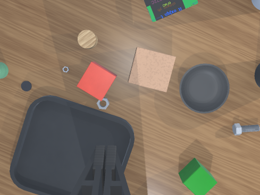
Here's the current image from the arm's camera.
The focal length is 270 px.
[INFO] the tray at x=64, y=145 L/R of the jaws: Left.
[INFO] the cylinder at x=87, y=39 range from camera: 445mm.
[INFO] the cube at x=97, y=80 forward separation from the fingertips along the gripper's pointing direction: 265mm.
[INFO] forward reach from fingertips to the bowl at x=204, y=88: 296mm.
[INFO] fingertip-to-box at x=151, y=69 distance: 303mm.
